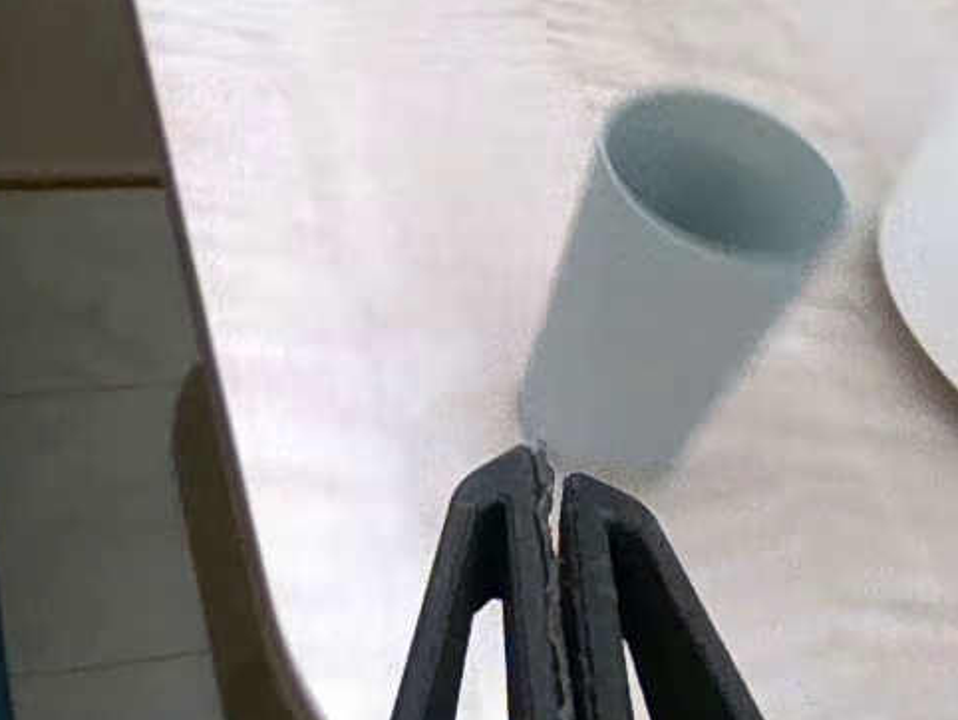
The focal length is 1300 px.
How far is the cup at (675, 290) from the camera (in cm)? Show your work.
Actual size ≈ 6.5 cm
Endpoints: (565, 249), (771, 326)
Size in pixels = √((771 − 565)² + (326 − 249)²) = 220 px
Distance = focal length × actual size ÷ size in pixels = 1300 × 6.5 ÷ 220 = 38.4 cm
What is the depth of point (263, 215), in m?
0.485
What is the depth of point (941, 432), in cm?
50.0
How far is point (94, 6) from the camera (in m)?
1.428
